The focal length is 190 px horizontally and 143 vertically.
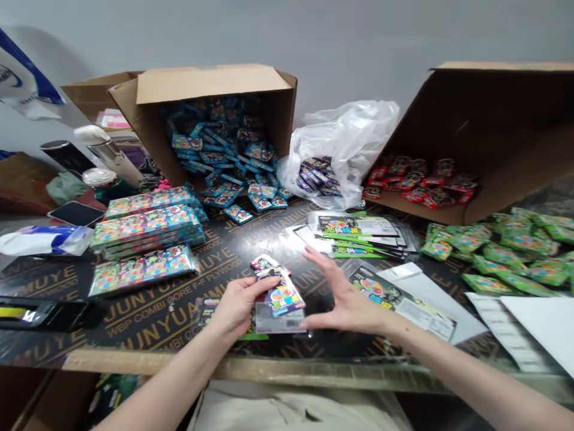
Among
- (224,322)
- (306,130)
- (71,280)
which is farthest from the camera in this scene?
(306,130)

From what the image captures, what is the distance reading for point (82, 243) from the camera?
408 mm

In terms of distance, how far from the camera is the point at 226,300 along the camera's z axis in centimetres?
25.4

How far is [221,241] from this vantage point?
1.511 feet

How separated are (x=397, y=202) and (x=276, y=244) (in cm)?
41.7

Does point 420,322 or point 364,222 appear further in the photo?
point 364,222

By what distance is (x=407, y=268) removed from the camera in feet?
1.50

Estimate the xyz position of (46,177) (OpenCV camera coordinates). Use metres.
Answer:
(-1.779, -0.375, 1.171)

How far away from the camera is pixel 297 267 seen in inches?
16.97

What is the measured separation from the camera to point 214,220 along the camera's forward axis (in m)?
0.51

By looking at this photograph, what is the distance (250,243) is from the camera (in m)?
0.46

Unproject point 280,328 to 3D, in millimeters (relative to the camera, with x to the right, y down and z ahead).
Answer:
(-12, 257, 323)

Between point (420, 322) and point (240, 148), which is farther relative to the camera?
point (240, 148)

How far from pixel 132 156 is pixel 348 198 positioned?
70.0 cm

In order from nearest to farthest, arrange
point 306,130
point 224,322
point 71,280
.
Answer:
point 224,322, point 71,280, point 306,130

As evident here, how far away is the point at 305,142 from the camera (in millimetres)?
572

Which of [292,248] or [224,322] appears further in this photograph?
[292,248]

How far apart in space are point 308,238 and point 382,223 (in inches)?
8.25

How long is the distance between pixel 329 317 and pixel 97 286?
0.43m

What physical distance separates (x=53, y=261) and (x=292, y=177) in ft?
2.18

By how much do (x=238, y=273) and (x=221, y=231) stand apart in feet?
0.52

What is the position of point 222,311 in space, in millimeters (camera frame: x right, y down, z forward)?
(-86, 167, 239)

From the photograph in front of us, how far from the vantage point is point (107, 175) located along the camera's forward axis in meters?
0.44
